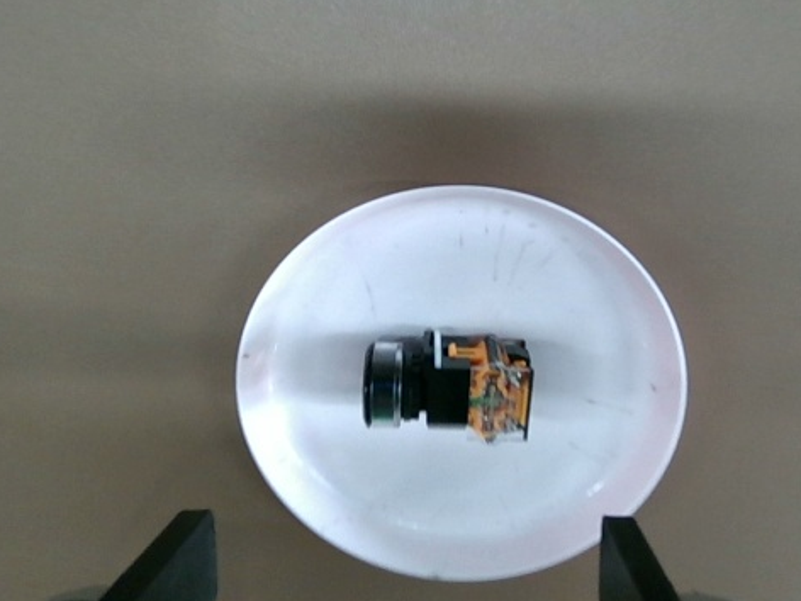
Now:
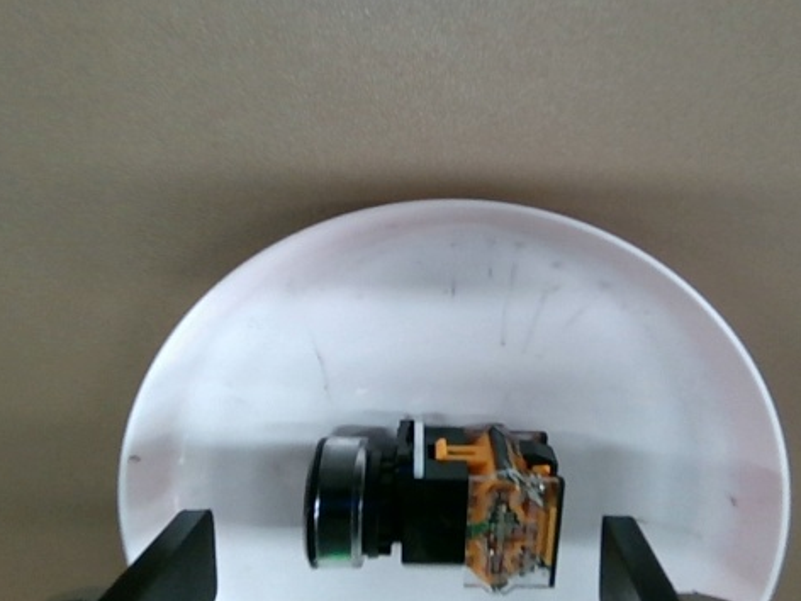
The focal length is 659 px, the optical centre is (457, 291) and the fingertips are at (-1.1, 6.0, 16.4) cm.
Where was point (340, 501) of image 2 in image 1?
[386, 384]
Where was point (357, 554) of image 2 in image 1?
[397, 418]
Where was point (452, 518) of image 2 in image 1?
[459, 394]
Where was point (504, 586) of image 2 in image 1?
[494, 440]
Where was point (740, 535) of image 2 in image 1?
[656, 411]
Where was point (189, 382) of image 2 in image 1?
[280, 305]
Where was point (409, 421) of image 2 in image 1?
[430, 332]
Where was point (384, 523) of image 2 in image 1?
[415, 398]
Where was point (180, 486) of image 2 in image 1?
[273, 374]
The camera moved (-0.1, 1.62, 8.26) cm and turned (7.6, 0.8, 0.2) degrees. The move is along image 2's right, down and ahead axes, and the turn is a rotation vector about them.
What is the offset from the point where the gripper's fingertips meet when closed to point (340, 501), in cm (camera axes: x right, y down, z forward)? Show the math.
In image 1: (386, 384)
Lens distortion: small
Corrected for the turn = (386, 384) rotated by (-7.6, -0.8, -0.2) degrees = (375, 476)
Disparity in x = 375 - 340 = 35 px
Pixels from centre = 375 - 457 = -82 px
Depth = (focal length × move right - pixels from centre × move ahead) / disparity = (659 × (-0.1) - (-82) × 8.26) / 35 = (-65.9 - (-677.32)) / 35 = 611.42 / 35 = 17.5 cm
Right of the camera = (x - centre x) × depth / focal length = (340 - 457) × 17.5 / 659 = -3.1 cm
Down from the camera = (y - centre y) × depth / focal length = (501 - 291) × 17.5 / 659 = 5.6 cm
From the fingertips = (right, down, depth) - fingertips = (-3.1, 5.6, 17.5) - (-1.1, 6.0, 16.4) = (-2.0, -0.4, 1.1) cm
Between the fingers? maybe
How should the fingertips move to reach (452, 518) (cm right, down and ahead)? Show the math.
In image 1: (459, 394)
Lens distortion: small
Corrected for the turn = (459, 394) rotated by (-7.6, -0.8, -0.2) degrees = (450, 486)
Disparity in y = 486 - 518 = -32 px
Pixels from centre = 486 - 291 = 195 px
Depth = (focal length × move down - pixels from centre × move ahead) / disparity = (659 × 1.62 - 195 × 8.26) / (-32) = (1067.58 - 1610.7) / (-32) = -543.12 / (-32) = 17.0 cm
Right of the camera = (x - centre x) × depth / focal length = (452 - 457) × 17.0 / 659 = -0.1 cm
Down from the camera = (y - centre y) × depth / focal length = (518 - 291) × 17.0 / 659 = 5.9 cm
From the fingertips = (right, down, depth) - fingertips = (-0.1, 5.9, 17.0) - (-1.1, 6.0, 16.4) = (1.0, -0.1, 0.6) cm
Between the fingers? maybe
